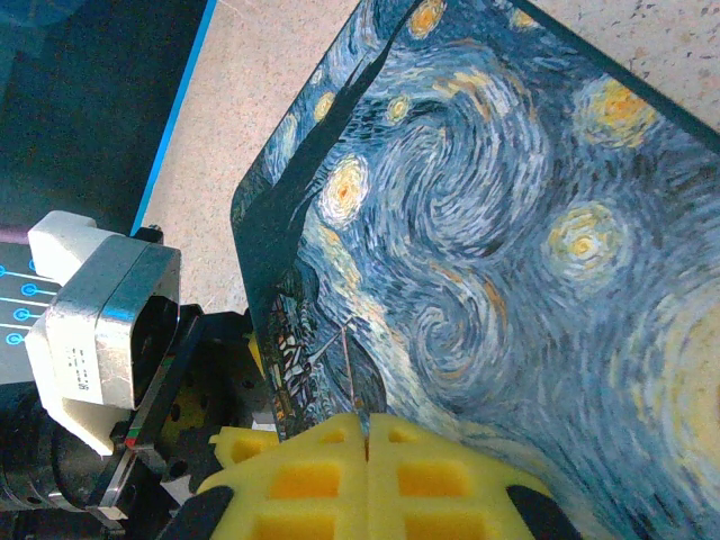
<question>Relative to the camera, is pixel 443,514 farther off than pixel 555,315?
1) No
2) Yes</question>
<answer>1) No</answer>
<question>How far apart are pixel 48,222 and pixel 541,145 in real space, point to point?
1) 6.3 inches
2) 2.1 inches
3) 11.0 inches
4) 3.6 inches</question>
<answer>1) 6.3 inches</answer>
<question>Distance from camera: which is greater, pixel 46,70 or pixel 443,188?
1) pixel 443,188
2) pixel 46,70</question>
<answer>2) pixel 46,70</answer>
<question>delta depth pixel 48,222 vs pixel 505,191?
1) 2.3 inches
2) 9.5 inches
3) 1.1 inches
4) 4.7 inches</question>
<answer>1) 2.3 inches</answer>
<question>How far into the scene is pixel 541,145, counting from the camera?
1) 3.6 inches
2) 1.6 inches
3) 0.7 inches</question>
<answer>1) 3.6 inches</answer>
